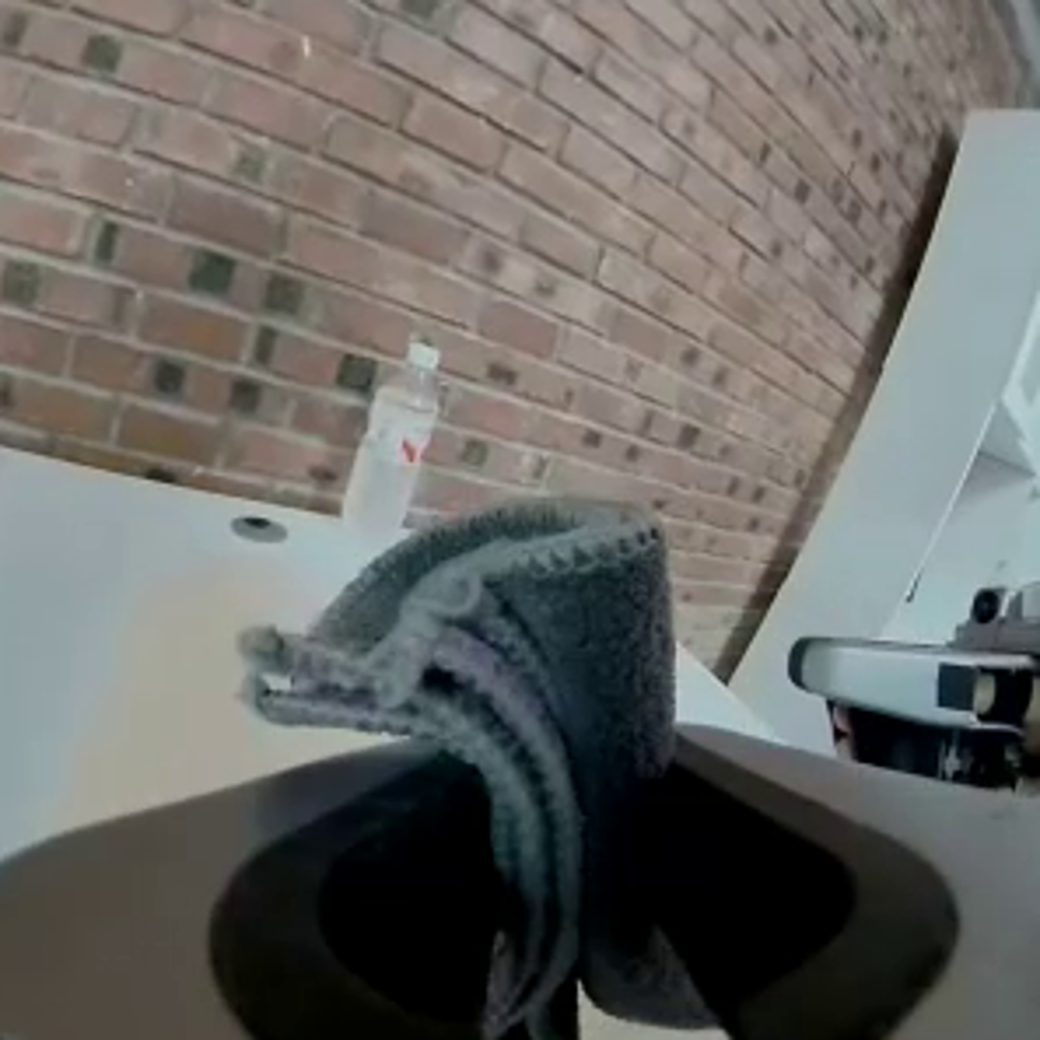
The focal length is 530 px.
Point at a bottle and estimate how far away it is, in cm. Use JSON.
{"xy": [404, 414], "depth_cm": 53.3}
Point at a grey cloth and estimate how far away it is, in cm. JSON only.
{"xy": [512, 635], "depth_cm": 6.9}
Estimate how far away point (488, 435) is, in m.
0.698
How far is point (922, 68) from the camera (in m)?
0.882
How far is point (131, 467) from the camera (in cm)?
48.2
